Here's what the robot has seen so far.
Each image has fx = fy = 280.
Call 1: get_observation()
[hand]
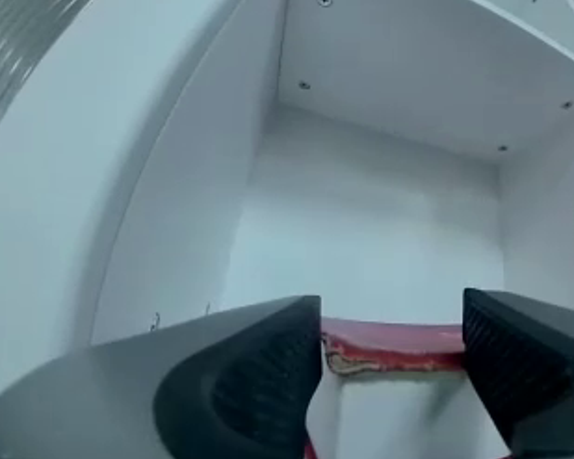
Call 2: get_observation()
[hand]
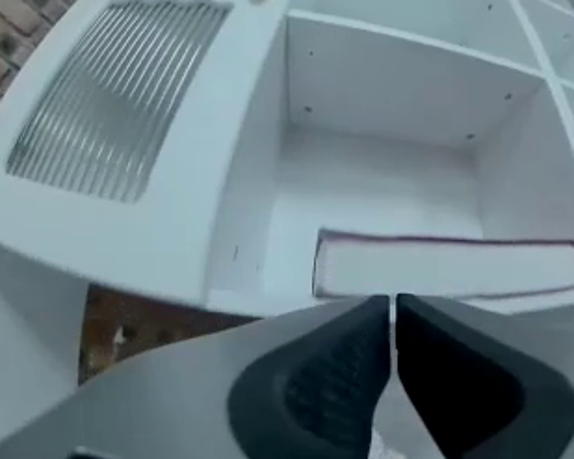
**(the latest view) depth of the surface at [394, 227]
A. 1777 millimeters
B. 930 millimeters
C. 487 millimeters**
C

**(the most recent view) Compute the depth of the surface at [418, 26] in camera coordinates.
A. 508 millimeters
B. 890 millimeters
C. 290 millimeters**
A

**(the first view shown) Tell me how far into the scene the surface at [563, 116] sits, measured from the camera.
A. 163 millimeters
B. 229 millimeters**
B

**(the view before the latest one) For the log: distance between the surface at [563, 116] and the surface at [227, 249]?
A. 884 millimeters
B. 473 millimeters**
B

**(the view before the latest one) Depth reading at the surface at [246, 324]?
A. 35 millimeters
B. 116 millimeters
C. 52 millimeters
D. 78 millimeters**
D

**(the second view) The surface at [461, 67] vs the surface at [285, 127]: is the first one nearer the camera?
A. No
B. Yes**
B

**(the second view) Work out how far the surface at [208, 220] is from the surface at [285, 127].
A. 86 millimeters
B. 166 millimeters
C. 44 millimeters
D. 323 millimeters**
D

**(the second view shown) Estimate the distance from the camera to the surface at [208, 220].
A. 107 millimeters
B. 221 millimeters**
B

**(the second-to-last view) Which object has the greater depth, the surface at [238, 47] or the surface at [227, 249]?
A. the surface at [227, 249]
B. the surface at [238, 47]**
A

